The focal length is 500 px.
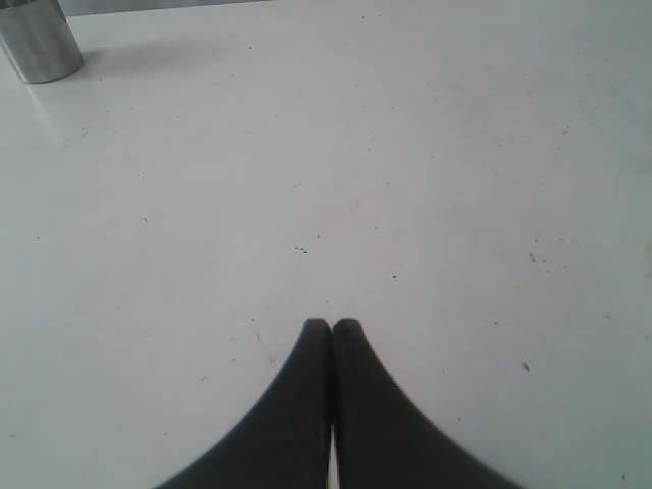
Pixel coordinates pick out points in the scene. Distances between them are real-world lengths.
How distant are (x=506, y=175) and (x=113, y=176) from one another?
0.300 meters

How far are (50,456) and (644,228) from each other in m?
0.346

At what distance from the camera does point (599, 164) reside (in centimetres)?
36.5

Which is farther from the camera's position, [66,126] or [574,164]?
[66,126]

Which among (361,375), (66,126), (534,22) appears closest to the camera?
(361,375)

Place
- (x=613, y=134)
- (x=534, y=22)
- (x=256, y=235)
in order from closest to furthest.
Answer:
(x=256, y=235)
(x=613, y=134)
(x=534, y=22)

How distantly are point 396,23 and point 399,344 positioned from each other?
0.466 meters

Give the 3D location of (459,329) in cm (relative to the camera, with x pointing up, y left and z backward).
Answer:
(-5.6, -7.1, -26.3)

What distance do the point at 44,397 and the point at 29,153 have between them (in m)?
0.264

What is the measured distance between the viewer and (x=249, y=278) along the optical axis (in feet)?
0.995

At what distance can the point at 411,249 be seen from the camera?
0.312 meters

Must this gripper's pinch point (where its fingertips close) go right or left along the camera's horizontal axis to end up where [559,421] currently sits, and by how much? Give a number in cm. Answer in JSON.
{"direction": "right", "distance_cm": 10.2}

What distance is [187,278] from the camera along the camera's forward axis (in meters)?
0.307

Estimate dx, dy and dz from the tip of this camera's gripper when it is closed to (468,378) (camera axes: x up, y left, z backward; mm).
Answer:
(-43, -67, -121)

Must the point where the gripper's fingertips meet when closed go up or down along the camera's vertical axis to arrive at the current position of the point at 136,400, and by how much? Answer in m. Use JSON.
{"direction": "down", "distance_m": 0.055}

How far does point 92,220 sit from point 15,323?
9.2 cm

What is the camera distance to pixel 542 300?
0.275m

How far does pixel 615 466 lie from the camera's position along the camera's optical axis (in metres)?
0.206

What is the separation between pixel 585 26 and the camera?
1.822 ft

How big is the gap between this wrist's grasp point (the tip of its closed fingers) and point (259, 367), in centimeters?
14.5

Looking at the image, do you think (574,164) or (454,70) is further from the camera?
(454,70)

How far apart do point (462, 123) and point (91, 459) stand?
1.145 feet

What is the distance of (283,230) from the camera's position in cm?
33.4

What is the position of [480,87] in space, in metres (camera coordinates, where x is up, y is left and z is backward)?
(0.126, -0.145, -0.470)

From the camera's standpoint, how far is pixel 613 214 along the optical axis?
323mm

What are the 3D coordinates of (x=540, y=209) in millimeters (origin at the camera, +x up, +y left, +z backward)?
(8, -142, -332)

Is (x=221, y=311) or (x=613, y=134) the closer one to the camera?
(x=221, y=311)
